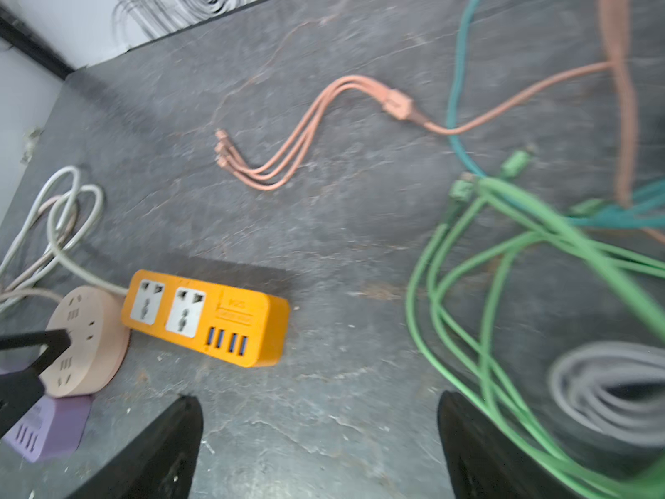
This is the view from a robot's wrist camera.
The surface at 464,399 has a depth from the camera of 90mm.
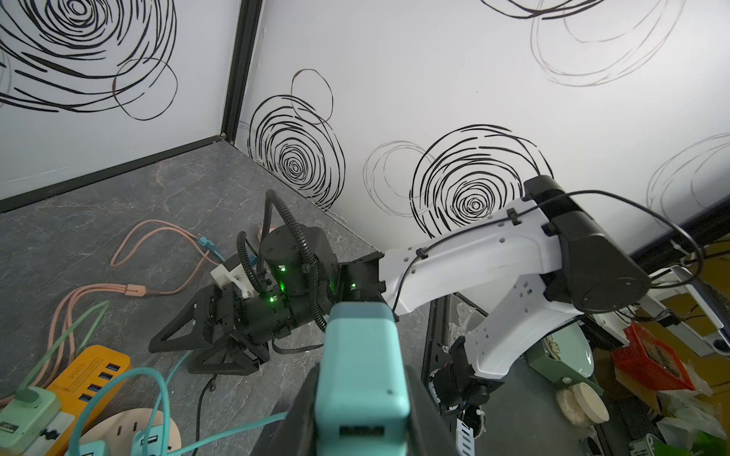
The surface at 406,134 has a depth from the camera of 608mm.
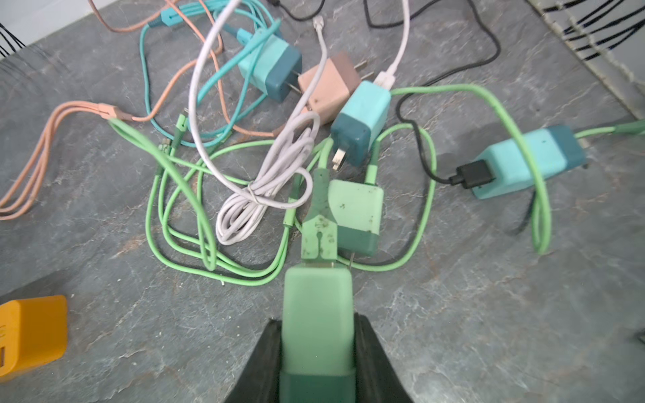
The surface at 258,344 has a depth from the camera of 76mm.
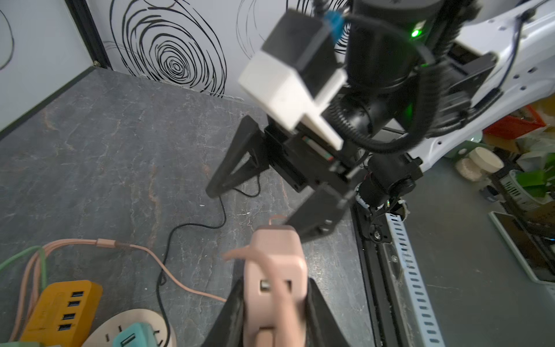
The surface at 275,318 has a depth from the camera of 72mm.
